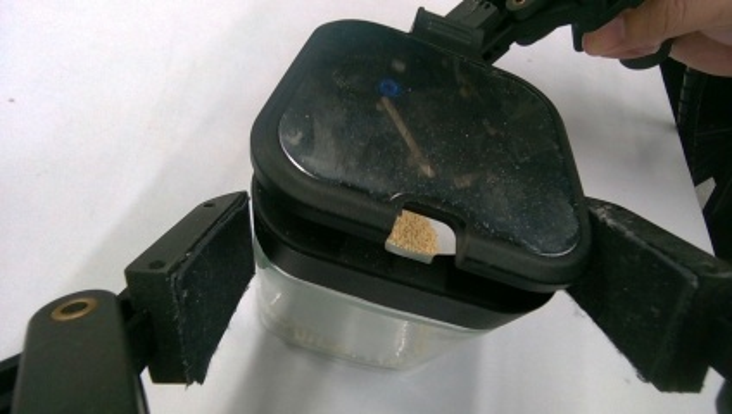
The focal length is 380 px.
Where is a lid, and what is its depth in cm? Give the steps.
Pixel: (397, 126)
Edges: (272, 98), (582, 201)
Size in pixels = sqrt((582 - 272)^2 + (201 - 98)^2) = 327 px
Actual size ≈ 6.9 cm
Depth = focal length * actual size / size in pixels = 380 * 6.9 / 327 = 8.0 cm
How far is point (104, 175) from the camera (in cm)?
15.9
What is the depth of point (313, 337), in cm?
12.6
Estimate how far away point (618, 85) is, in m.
0.30
